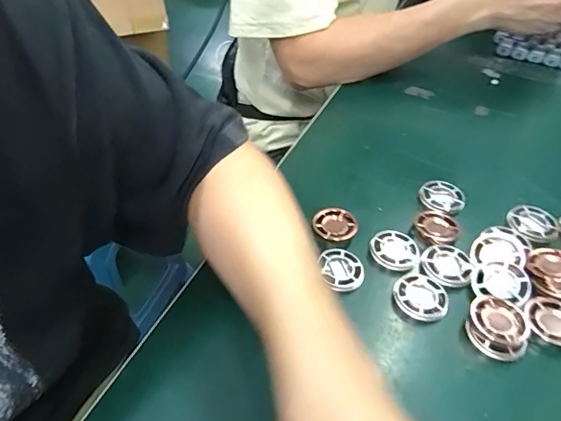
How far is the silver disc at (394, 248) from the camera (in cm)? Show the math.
Endpoints: (369, 250), (419, 250)
Actual size ≈ 4.4 cm
Size in pixels = 419 - 369 = 50 px
Focal length ≈ 430 px
Distance from the camera = focal length · actual size / size in pixels = 430 · 4.4 / 50 = 37.8 cm
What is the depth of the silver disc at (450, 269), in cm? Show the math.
Endpoints: (420, 266), (473, 266)
Actual size ≈ 4.5 cm
Size in pixels = 473 - 420 = 53 px
Distance from the camera = focal length · actual size / size in pixels = 430 · 4.5 / 53 = 36.5 cm
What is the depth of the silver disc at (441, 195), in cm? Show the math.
Endpoints: (418, 190), (465, 203)
Actual size ≈ 4.8 cm
Size in pixels = √((465 - 418)² + (203 - 190)²) = 49 px
Distance from the camera = focal length · actual size / size in pixels = 430 · 4.8 / 49 = 42.1 cm
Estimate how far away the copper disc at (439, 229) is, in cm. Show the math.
Endpoints: (413, 227), (460, 227)
Actual size ≈ 4.3 cm
Size in pixels = 460 - 413 = 47 px
Distance from the camera = focal length · actual size / size in pixels = 430 · 4.3 / 47 = 39.3 cm
